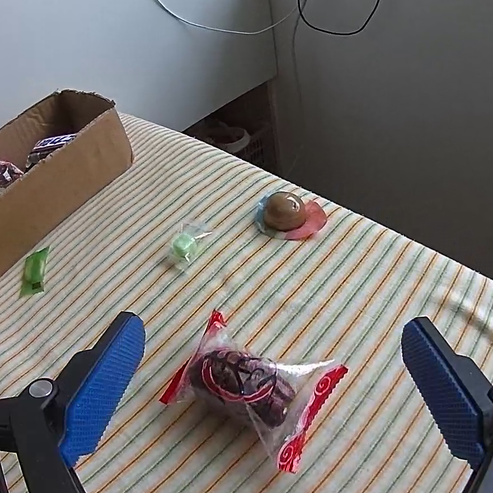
The brown round sweet at (285, 210) has a width of 2.8 cm.
From the viewpoint of this photo, the box at (37, 202) is 23.2 cm away.
In the real scene, the box at (37, 202) and the brown round sweet at (285, 210) are separated by 19.9 cm, point to point.
